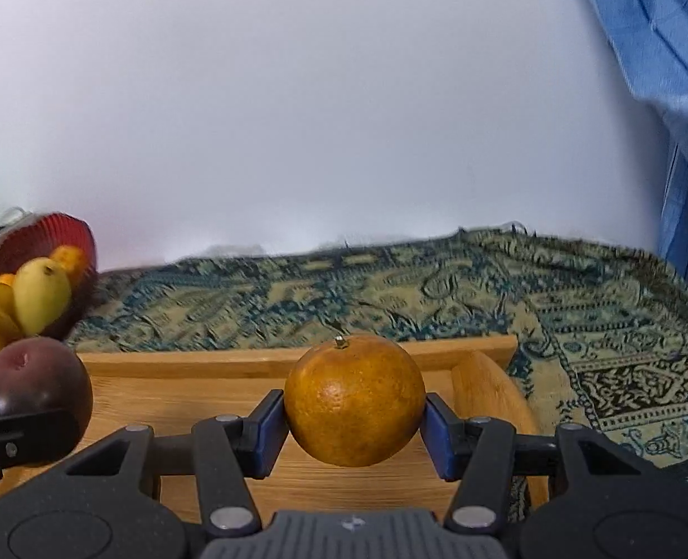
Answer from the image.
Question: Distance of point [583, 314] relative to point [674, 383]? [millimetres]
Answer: Approximately 103 mm.

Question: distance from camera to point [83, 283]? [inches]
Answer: That's 16.2 in.

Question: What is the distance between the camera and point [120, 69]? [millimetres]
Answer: The camera is 469 mm from point [120, 69].

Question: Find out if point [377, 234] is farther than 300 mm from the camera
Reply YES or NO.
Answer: YES

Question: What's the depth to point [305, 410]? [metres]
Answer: 0.121 m or so.

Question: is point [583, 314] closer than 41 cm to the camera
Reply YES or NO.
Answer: YES

